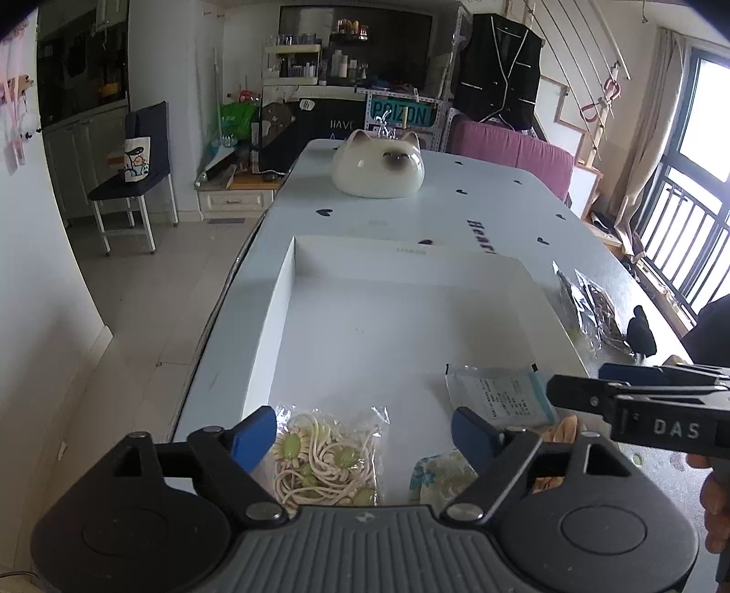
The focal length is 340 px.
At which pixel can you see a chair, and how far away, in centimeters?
[139, 186], 134.2 centimeters

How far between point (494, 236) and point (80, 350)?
144.6 centimetres

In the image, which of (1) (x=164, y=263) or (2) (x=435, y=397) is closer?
(2) (x=435, y=397)

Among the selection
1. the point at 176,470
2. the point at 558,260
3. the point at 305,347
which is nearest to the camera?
the point at 176,470

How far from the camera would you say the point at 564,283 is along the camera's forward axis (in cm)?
40.0

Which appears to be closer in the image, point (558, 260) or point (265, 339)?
point (265, 339)

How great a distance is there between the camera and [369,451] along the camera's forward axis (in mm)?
211

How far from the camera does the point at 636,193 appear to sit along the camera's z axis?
6.332 ft

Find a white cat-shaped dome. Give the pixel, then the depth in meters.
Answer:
(379, 167), 0.545 meters

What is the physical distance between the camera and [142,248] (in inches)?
67.53

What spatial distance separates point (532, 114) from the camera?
4.768 ft

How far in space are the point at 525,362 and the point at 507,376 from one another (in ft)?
0.13

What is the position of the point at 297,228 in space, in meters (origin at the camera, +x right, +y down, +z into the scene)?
(-0.098, -0.154, 0.477)

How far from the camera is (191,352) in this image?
1.24 metres

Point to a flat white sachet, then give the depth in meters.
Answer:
(500, 399), 0.283 meters

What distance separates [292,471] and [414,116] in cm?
190.6

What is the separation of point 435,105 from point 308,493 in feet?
6.40

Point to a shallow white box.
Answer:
(283, 315)

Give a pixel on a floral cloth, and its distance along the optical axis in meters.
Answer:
(438,475), 0.185 meters

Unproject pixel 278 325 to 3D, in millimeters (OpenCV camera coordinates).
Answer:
(-77, -7, 303)

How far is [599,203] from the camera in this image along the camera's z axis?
227.0cm

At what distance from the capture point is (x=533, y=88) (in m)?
1.33
